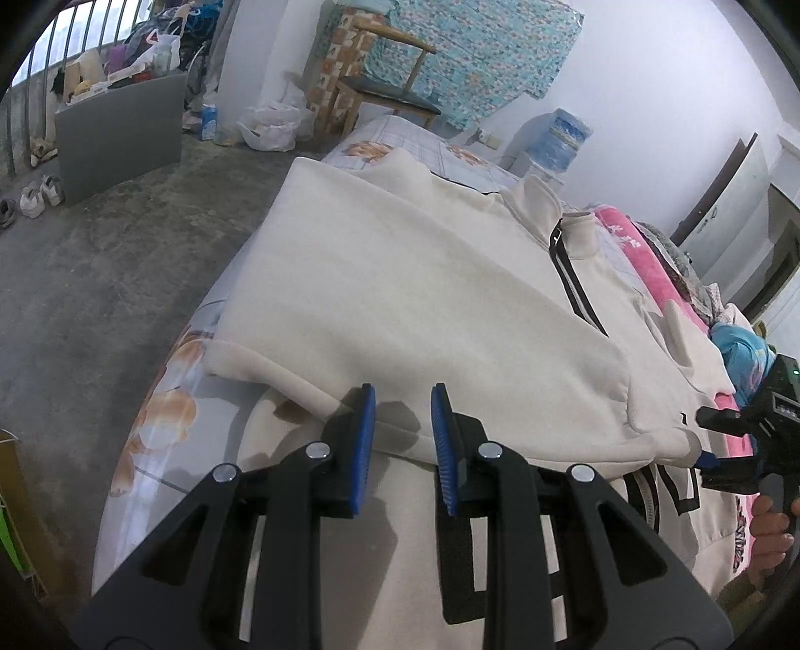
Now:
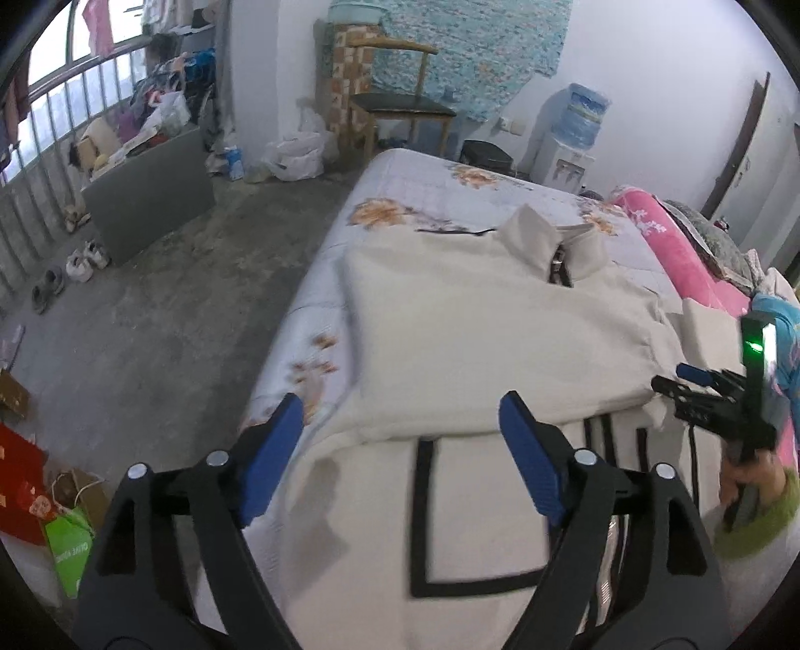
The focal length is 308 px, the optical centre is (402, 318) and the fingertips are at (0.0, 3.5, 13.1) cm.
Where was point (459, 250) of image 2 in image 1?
[462, 201]
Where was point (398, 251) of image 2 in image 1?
[402, 183]
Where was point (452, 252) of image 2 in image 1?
[455, 201]
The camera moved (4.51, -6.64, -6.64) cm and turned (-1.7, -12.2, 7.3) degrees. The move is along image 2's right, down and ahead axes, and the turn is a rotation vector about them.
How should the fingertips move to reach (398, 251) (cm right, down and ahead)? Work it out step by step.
In image 1: (402, 183)
Lens distortion: too large to triangulate
Estimated depth ≈ 30.6 cm
Right of the camera = (x - centre x) × depth / focal length = (398 - 402) × 30.6 / 308 = -0.4 cm
Down from the camera = (y - centre y) × depth / focal length = (251 - 318) × 30.6 / 308 = -6.7 cm
Offset = (right, down, depth) - fingertips = (-0.4, -6.7, 30.6) - (0.0, 3.5, 13.1) = (-0.4, -10.2, 17.5) cm
Would closing now pinch that exact spot? no
